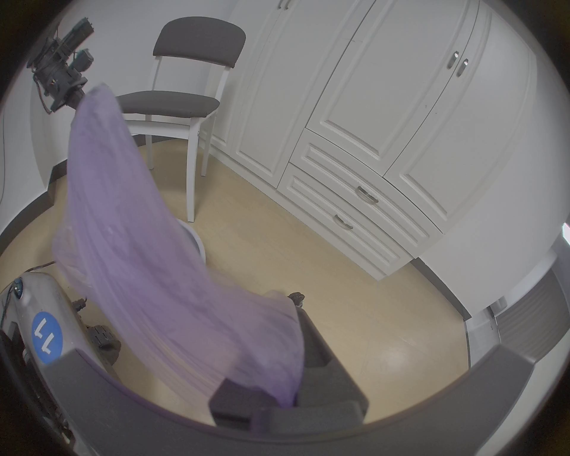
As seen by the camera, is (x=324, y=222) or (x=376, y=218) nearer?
(x=376, y=218)

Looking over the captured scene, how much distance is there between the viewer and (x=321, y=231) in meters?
0.851

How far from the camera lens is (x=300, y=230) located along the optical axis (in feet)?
2.743

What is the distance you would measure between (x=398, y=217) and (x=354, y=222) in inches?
8.00

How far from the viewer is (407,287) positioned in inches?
34.91

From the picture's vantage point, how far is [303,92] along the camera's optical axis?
53.3 cm

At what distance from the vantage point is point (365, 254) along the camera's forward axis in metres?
0.756

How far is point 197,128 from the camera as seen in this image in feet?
1.132

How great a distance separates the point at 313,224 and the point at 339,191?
0.253 m

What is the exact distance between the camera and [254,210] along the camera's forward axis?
799 mm

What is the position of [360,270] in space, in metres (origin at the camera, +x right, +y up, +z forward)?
(0.430, -0.242, 0.807)

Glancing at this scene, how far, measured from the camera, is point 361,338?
0.526 meters

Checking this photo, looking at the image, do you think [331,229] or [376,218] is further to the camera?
[331,229]

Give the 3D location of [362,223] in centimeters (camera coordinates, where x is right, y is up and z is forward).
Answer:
(36.9, 2.3, 69.3)

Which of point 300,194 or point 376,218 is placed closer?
point 376,218

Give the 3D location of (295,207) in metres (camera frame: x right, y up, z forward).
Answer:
(0.057, 0.121, 0.869)

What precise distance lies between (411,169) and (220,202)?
0.871m

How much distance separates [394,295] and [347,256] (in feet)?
1.356

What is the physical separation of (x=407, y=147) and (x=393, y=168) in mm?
102

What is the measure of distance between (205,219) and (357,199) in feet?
2.243

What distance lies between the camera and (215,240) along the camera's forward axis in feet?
1.920
